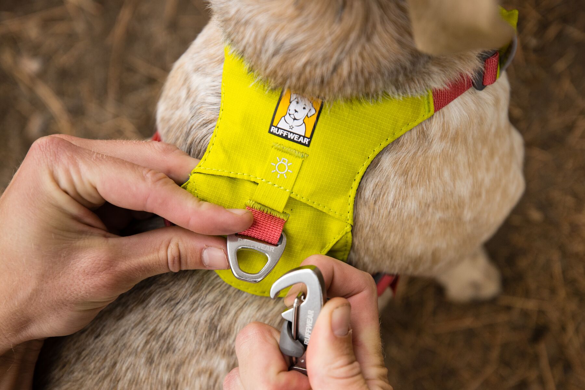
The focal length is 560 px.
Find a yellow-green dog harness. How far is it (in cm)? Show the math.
Location: (305, 161)
Edges: (223, 205), (515, 23)
Apparent size = sqrt((515 - 223)^2 + (205 - 23)^2) = 344 px
Real size ≈ 24.5 cm
Distance = focal length * real size / apparent size = 560 * 24.5 / 344 = 39.9 cm
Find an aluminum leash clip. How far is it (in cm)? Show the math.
Location: (299, 312)
Edges: (293, 369), (305, 265)
Apparent size = sqrt((305 - 293)^2 + (369 - 265)^2) = 105 px
Real size ≈ 7.1 cm
Distance = focal length * real size / apparent size = 560 * 7.1 / 105 = 37.9 cm
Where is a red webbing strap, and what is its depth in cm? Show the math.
Location: (466, 83)
Edges: (434, 103), (499, 61)
Apparent size = sqrt((499 - 434)^2 + (103 - 61)^2) = 77 px
Real size ≈ 5.6 cm
Distance = focal length * real size / apparent size = 560 * 5.6 / 77 = 40.7 cm
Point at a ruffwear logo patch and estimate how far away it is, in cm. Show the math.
Location: (295, 117)
Edges: (288, 139), (304, 96)
Apparent size = sqrt((304 - 288)^2 + (139 - 96)^2) = 46 px
Real size ≈ 3.2 cm
Distance = focal length * real size / apparent size = 560 * 3.2 / 46 = 39.0 cm
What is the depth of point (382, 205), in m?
0.419
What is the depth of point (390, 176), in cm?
41.3
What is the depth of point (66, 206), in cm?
41.7
